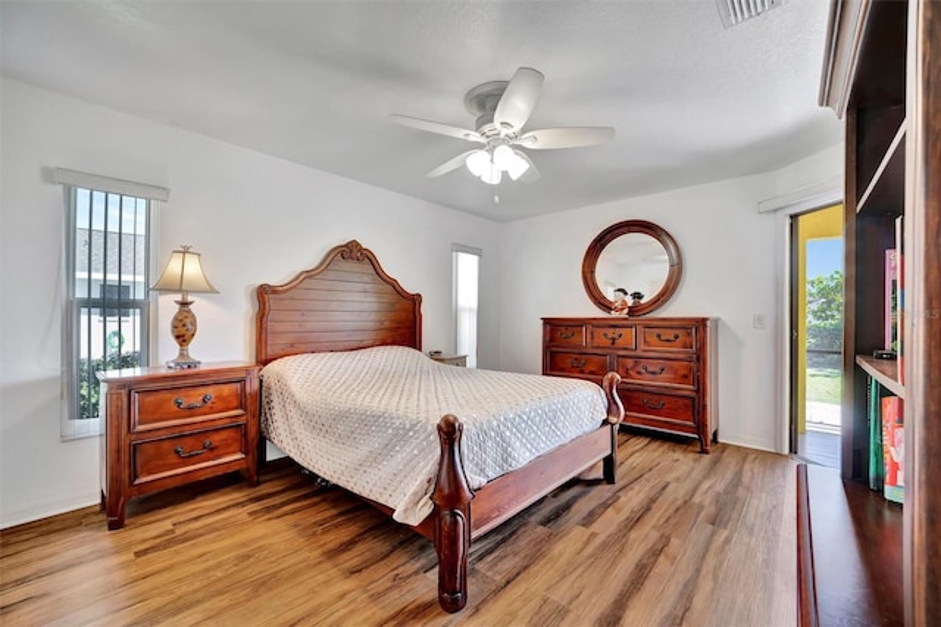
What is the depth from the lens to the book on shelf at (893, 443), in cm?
100.6
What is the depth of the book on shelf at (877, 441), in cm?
109.7
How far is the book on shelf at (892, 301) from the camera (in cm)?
107.0
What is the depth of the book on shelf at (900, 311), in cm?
93.8
